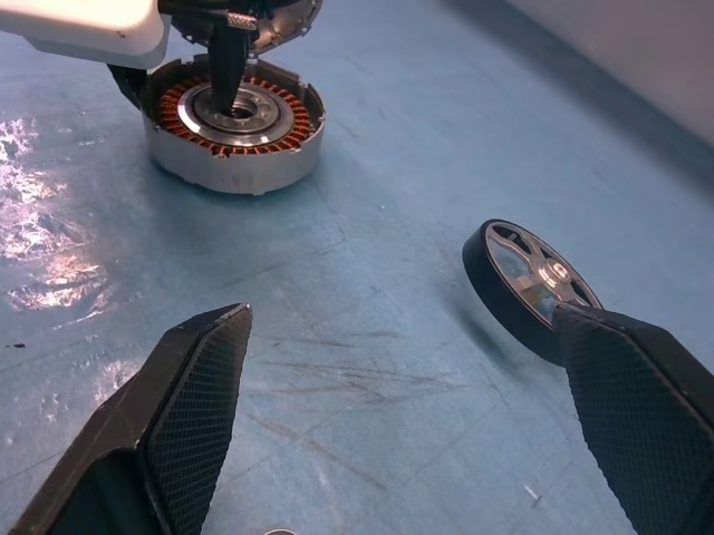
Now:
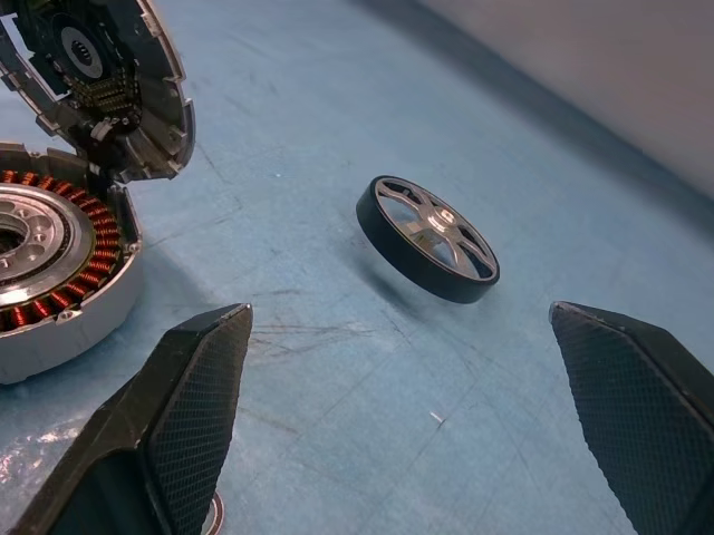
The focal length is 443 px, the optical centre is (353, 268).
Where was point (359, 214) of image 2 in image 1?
[465, 257]
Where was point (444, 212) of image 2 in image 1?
[557, 265]
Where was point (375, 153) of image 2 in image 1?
[481, 187]
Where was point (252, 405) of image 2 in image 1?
[344, 453]
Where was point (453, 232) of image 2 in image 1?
[565, 288]
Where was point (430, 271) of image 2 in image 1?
[539, 333]
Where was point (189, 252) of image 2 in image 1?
[293, 283]
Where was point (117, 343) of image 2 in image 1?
hidden
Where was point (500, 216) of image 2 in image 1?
[612, 267]
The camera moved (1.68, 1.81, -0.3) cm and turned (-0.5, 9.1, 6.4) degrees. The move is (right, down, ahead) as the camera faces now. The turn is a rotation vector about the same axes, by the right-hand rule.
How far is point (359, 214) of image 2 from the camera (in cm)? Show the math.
Same point in image 1: (465, 257)
Lens distortion: small
With the camera's turn undone = (465, 257) rotated by (0.5, -9.1, -6.4) degrees = (391, 245)
Disparity in x = 391 − 359 = 32 px
Pixels from centre = 391 − 353 = 38 px
Depth = (focal length × move right − pixels from centre × move ahead) / disparity = (443 × 1.68 − 38 × (-0.3)) / 32 = (744.24 − (-11.4)) / 32 = 755.64 / 32 = 23.6 cm
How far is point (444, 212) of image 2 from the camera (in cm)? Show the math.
Same point in image 1: (557, 265)
Lens distortion: small
With the camera's turn undone = (557, 265) rotated by (0.5, -9.1, -6.4) degrees = (475, 244)
Disparity in y = 244 − 212 = 32 px
Pixels from centre = 244 − 268 = -24 px
Depth = (focal length × move down − pixels from centre × move ahead) / disparity = (443 × 1.81 − (-24) × (-0.3)) / 32 = (801.83 − 7.2) / 32 = 794.63 / 32 = 24.8 cm
